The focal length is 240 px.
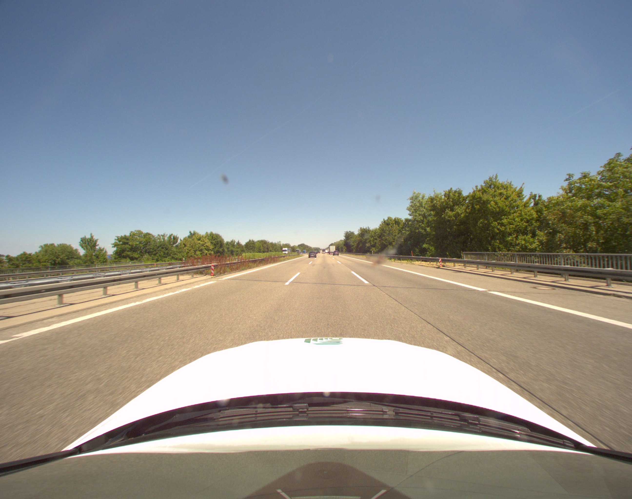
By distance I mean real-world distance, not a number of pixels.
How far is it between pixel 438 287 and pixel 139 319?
9333 millimetres

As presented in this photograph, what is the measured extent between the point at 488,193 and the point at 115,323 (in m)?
24.2

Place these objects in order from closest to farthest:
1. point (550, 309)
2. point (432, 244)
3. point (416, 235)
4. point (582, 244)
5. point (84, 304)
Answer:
point (550, 309)
point (84, 304)
point (582, 244)
point (432, 244)
point (416, 235)

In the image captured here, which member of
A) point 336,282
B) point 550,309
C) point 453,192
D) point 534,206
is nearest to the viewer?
point 550,309

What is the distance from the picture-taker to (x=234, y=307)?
6270mm

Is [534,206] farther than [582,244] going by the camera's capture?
Yes

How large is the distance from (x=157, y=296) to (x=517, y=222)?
2261 cm

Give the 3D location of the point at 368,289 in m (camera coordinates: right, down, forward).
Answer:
(1.82, 1.54, 8.99)

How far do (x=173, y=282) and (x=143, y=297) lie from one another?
353 centimetres

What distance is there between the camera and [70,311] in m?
6.08

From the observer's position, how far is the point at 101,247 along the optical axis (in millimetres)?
34784

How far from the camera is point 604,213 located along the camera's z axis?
463 inches

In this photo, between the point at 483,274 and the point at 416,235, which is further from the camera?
the point at 416,235

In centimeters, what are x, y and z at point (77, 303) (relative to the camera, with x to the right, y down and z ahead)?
(-701, 158, 681)

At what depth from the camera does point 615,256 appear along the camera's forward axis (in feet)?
34.1

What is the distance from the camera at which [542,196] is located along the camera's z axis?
21834 millimetres

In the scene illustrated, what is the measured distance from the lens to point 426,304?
6.30m

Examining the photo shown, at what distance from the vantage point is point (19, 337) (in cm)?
427

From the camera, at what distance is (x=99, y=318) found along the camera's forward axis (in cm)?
553

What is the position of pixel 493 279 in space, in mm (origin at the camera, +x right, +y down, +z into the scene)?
(8093, 1444, 11047)

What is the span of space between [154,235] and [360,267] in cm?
5209

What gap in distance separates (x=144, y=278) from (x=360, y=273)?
11.2 m

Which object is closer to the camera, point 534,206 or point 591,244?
point 591,244
